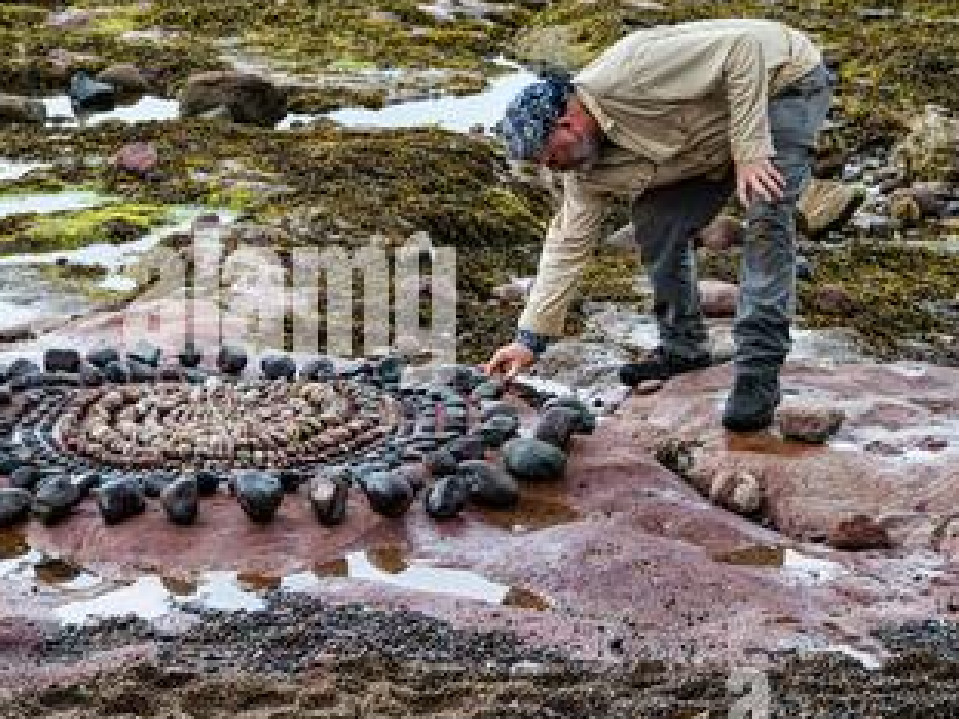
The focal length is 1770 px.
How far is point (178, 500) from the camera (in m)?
6.430
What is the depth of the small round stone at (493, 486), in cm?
663.3
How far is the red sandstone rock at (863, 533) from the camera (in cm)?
637.9
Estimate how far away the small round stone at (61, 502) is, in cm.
656.6
